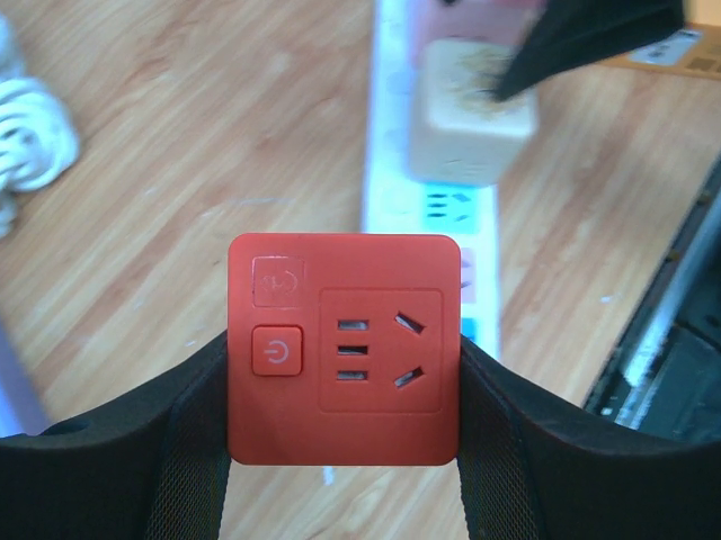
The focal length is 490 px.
1. Find the distance between point (328,203) and point (585,426). Report lengths in inches.
That's roughly 10.2 inches.
2. Find which of point (686,387) and point (344,28) lies farther from the camera.
Point (344,28), by depth.
3. Range to point (585,426)? Report lengths in inches.
Around 3.0 inches.
4. Would you say point (577,360) lies more than 5.3 inches from where the camera is? Answer yes or no.
yes
5. the depth at point (43,38)? Report lengths in inches.
About 13.3 inches from the camera.
6. Does point (682,235) fall at a range of less than 30 inches from the camera? Answer yes or no.
yes
